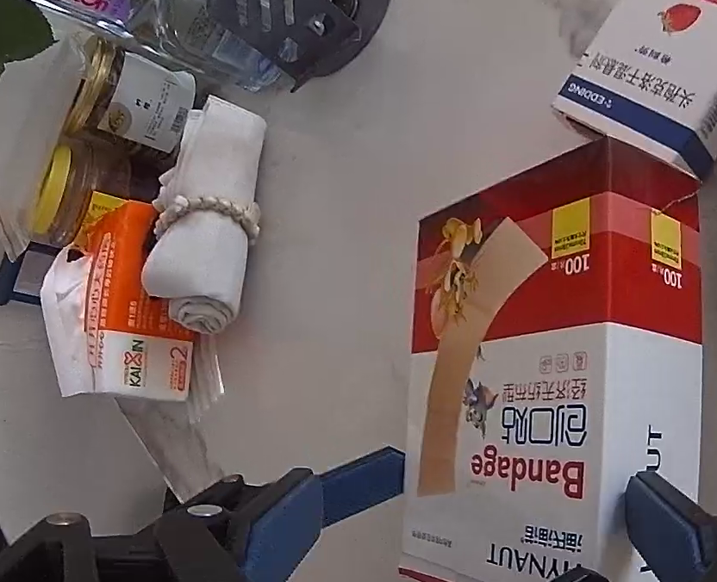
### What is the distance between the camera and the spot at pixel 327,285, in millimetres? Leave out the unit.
351

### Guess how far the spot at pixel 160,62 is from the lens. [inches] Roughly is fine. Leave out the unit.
19

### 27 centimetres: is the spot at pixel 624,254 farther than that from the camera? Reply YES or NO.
NO

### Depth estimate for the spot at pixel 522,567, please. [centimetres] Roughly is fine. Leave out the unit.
14

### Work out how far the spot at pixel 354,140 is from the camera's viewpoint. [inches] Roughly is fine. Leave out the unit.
14

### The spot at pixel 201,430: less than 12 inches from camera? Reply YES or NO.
NO

